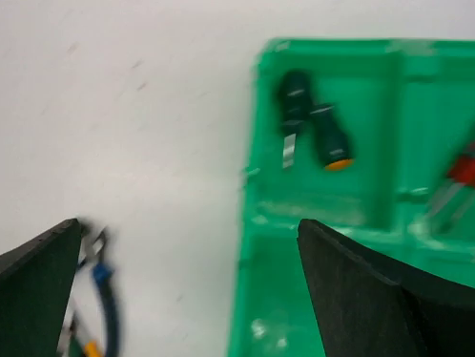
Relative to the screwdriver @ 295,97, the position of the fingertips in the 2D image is lower.
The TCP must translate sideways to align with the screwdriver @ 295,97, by 96 mm to the right.
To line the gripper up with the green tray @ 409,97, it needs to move 183 mm to the right.
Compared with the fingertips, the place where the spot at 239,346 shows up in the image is lower.
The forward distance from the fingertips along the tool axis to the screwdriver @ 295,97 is 191 mm.
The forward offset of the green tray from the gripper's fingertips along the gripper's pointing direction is 166 mm.
